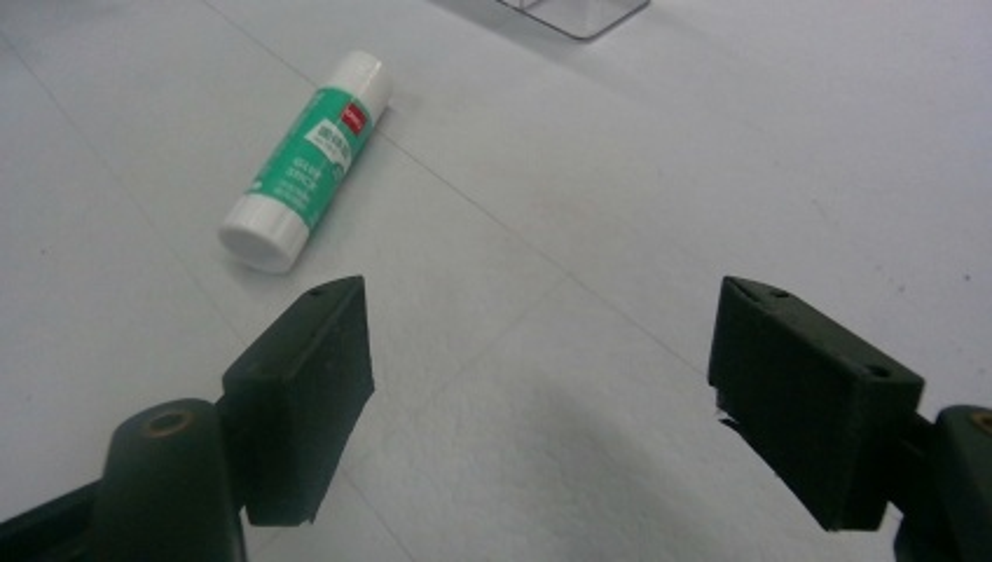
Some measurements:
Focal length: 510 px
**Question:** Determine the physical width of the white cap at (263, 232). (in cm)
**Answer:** ~2.4 cm

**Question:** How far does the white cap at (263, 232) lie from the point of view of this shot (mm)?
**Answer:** ~159 mm

